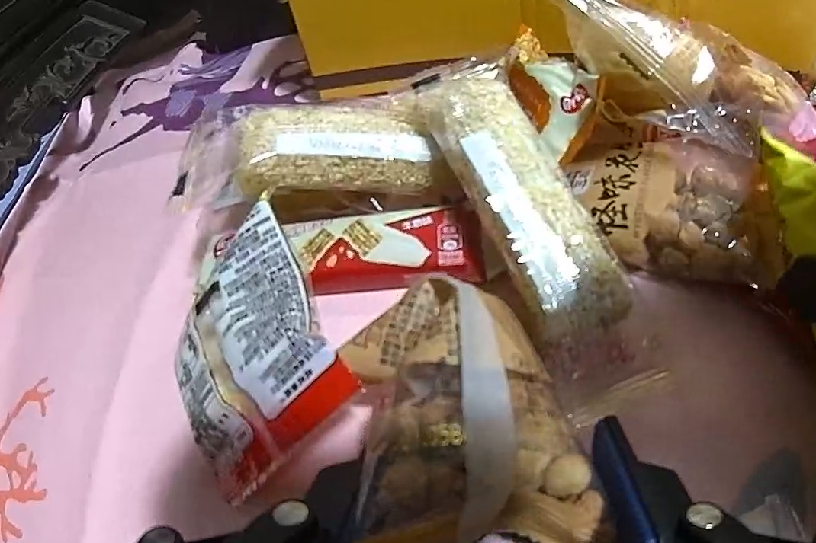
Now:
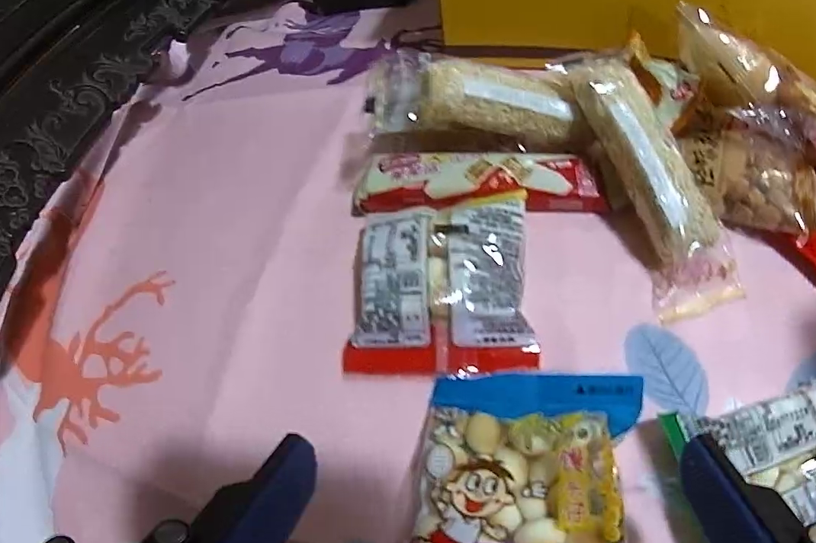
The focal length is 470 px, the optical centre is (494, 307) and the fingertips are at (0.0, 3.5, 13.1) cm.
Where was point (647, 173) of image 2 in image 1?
[513, 231]
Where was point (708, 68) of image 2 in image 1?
[610, 64]
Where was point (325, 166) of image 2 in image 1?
[179, 247]
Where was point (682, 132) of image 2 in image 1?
[587, 155]
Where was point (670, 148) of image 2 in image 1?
[554, 186]
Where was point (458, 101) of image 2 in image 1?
[270, 164]
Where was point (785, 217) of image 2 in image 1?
[734, 260]
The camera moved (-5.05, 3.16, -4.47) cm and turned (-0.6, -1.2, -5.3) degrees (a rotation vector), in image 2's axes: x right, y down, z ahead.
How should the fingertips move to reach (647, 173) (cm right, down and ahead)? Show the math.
Match in image 1: (513, 231)
Lens distortion: too large to triangulate
Estimated depth: about 17.3 cm
Right of the camera: about 6.0 cm
Down from the camera: about -5.3 cm
From the fingertips = (right, down, depth) - fingertips = (6.0, -5.3, 17.3) - (0.0, 3.5, 13.1) = (6.0, -8.8, 4.2) cm
If I closed now, would that point be between the fingertips? no
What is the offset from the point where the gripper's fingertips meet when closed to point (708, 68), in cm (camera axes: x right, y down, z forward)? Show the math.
Match in image 1: (610, 64)
Lens distortion: too large to triangulate
Estimated depth: about 18.0 cm
Right of the camera: about 9.8 cm
Down from the camera: about -11.0 cm
From the fingertips = (right, down, depth) - fingertips = (9.8, -11.0, 18.0) - (0.0, 3.5, 13.1) = (9.8, -14.5, 4.9) cm
If I closed now, would that point be between the fingertips? no
